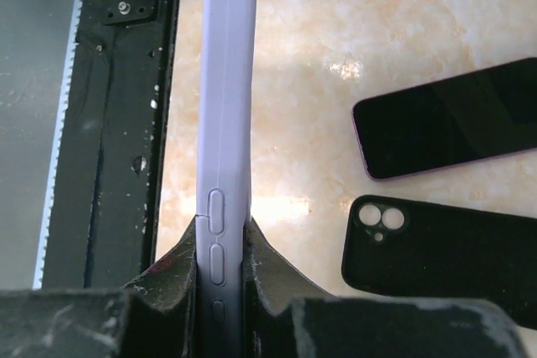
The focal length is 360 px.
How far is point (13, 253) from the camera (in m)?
0.395
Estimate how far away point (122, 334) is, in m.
0.032
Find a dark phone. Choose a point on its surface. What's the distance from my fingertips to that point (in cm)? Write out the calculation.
Where the fingertips would meet: pixel (226, 222), depth ≈ 14.9 cm
Dark phone: pixel (488, 113), depth ≈ 27.6 cm
Ahead = object depth - fingertip depth = 27.6 - 14.9 = 12.7 cm
Right of the fingertips ≈ 19.8 cm
Down from the fingertips ≈ -6.6 cm
Straight-line distance = sqrt(ahead^2 + right^2 + down^2) = sqrt(12.7^2 + 19.8^2 + (-6.6)^2) = 24.4 cm
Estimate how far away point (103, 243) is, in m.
0.364
